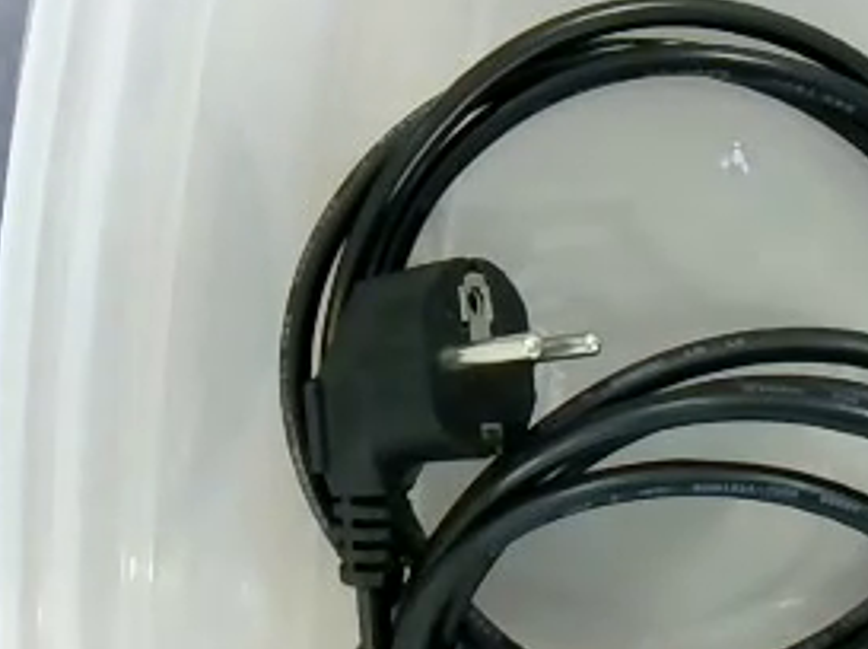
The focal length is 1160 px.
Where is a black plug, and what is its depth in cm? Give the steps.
Pixel: (427, 376)
Opposite edges: (335, 331), (469, 457)
Apparent size = √((469 − 335)² + (457 − 331)²) = 184 px
Actual size ≈ 3.4 cm
Depth = focal length × actual size ÷ apparent size = 1160 × 3.4 ÷ 184 = 21.4 cm
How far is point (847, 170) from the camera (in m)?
0.241
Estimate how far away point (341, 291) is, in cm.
21.7
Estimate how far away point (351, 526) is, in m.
0.218
